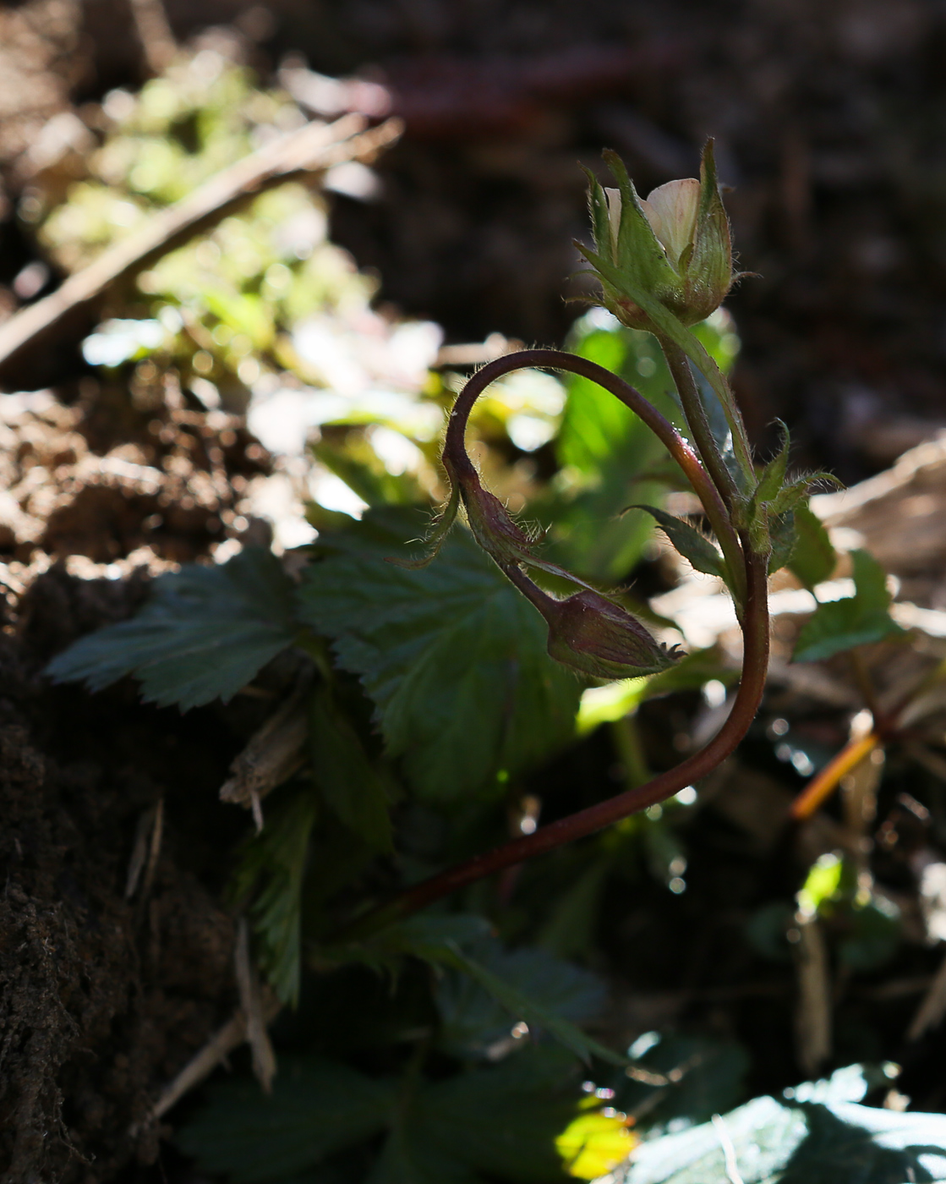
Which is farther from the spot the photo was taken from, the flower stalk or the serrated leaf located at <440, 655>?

serrated leaf

